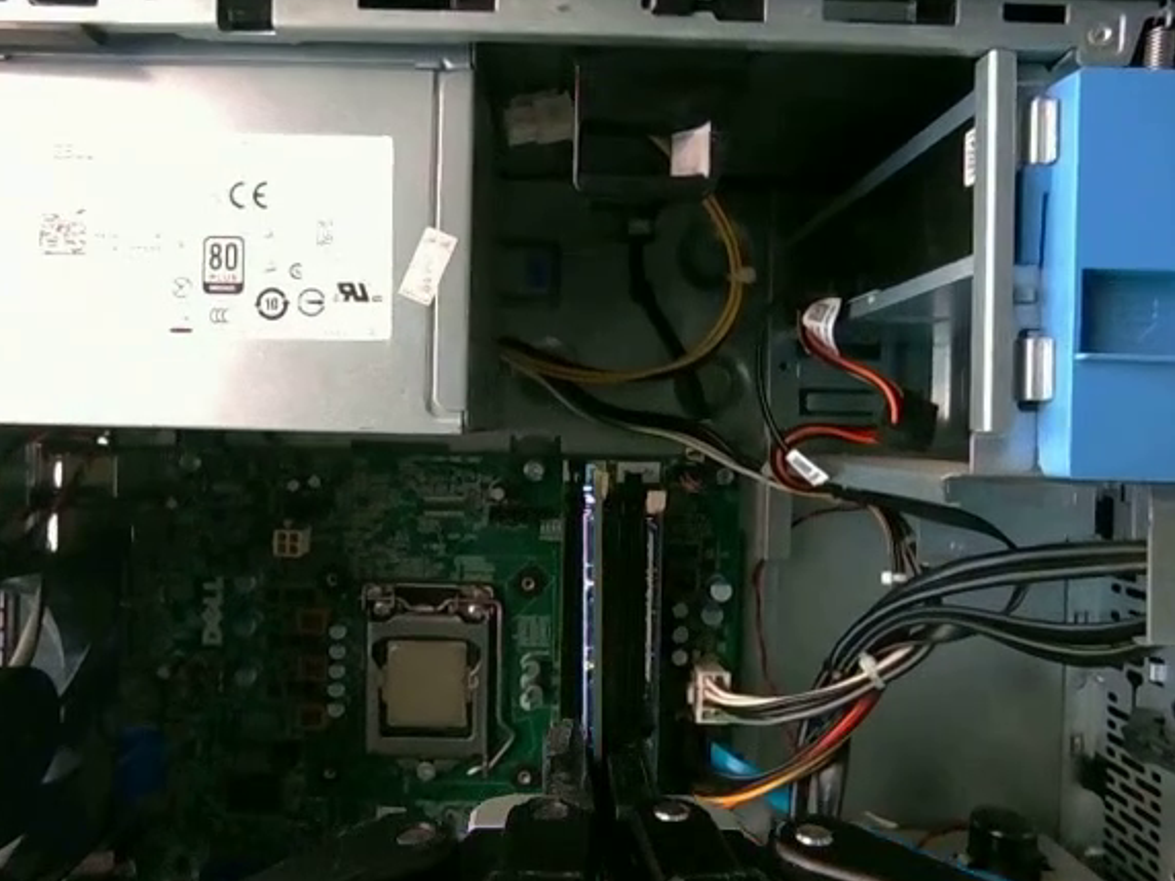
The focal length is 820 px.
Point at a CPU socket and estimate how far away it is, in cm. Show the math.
Location: (430, 631)
Endpoints: (430, 586), (430, 758)
Size in pixels = 758 - 586 = 172 px
Actual size: about 6.5 cm
Distance from the camera = focal length * actual size / size in pixels = 820 * 6.5 / 172 = 31.0 cm
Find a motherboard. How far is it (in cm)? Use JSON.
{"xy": [352, 633], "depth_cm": 31.0}
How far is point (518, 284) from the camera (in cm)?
32.1
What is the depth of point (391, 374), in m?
0.169
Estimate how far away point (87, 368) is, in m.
0.169
